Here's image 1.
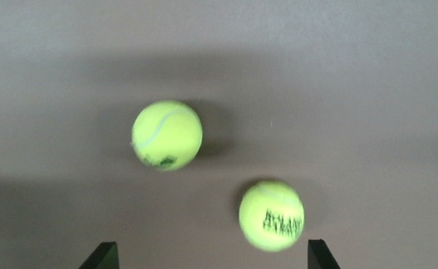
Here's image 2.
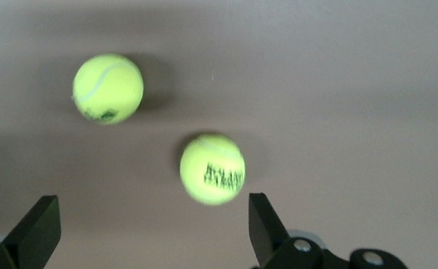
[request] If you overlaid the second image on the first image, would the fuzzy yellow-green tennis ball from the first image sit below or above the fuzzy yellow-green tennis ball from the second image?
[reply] below
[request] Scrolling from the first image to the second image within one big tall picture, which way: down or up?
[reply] down
